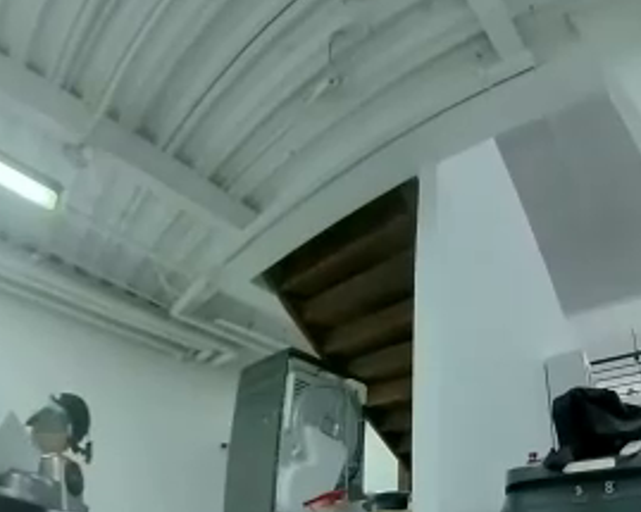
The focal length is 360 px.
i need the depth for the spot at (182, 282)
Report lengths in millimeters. 2912 millimeters
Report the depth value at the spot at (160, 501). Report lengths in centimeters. 252.5 centimeters
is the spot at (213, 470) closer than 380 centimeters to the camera yes
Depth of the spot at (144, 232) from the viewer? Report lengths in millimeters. 2608 millimeters
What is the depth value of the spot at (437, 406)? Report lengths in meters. 0.929 meters
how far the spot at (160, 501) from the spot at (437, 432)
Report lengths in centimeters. 271.3 centimeters
